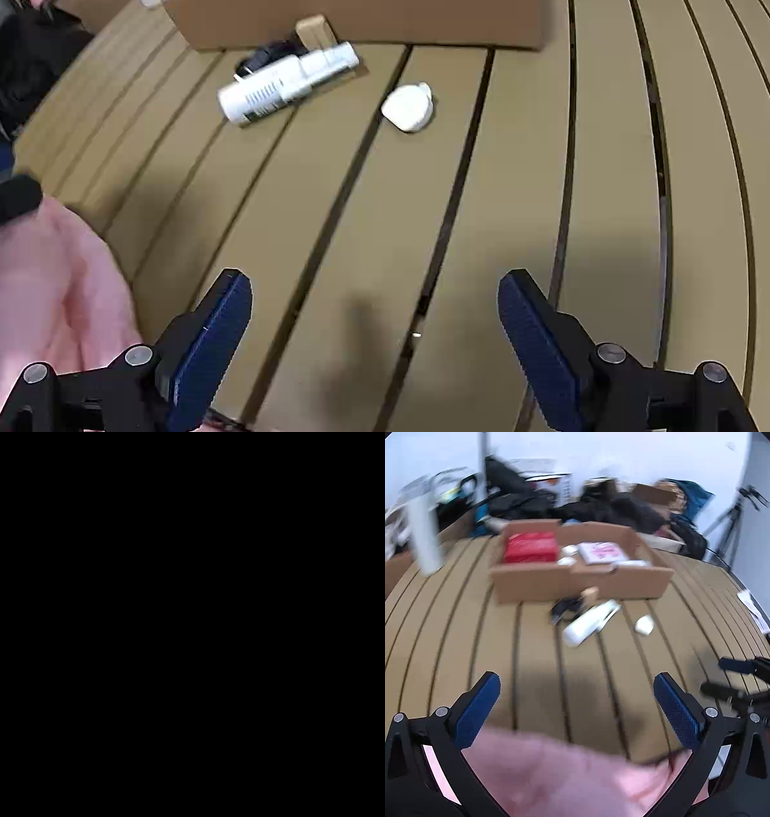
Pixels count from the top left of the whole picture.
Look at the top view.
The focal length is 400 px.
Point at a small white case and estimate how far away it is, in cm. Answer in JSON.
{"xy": [409, 108], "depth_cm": 23.1}
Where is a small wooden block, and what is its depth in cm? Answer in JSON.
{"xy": [314, 28], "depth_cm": 27.3}
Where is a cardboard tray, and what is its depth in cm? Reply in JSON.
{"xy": [382, 14], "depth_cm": 26.3}
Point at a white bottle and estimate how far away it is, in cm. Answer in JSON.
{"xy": [278, 88], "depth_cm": 25.7}
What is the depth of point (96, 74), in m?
0.41
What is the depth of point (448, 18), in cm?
25.0
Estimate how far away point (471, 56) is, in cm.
26.3
